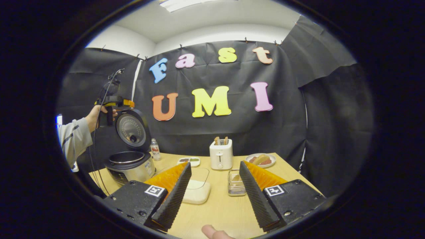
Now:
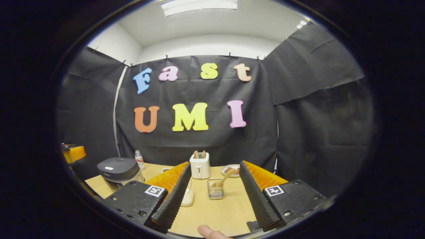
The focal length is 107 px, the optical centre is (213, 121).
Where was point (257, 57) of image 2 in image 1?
[275, 42]
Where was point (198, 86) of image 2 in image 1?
[218, 70]
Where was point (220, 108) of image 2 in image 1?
[243, 90]
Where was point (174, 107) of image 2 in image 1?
[193, 92]
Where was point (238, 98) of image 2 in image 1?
[261, 80]
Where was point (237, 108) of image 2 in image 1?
[261, 90]
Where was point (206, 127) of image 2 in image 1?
[229, 112]
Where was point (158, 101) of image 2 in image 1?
[176, 88]
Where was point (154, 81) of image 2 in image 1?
[171, 69]
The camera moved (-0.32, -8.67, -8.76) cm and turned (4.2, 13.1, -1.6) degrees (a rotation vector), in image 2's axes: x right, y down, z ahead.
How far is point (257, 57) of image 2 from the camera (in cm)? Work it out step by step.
Same point in image 1: (275, 42)
Lens distortion: too large to triangulate
Depth ≈ 113.7 cm
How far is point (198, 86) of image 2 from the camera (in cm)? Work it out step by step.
Same point in image 1: (218, 70)
Lens distortion: too large to triangulate
Depth ≈ 105.0 cm
